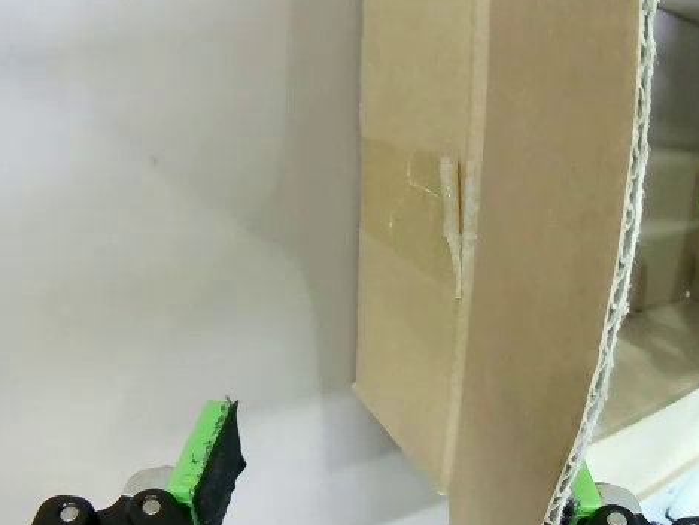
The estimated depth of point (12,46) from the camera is 187mm.
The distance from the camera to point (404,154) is 215mm.
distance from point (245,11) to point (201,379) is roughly 184mm
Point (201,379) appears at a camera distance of 273mm.
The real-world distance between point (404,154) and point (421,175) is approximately 16mm.
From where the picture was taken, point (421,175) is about 204mm away.
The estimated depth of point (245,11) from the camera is 224mm.
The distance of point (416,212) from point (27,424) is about 221mm.
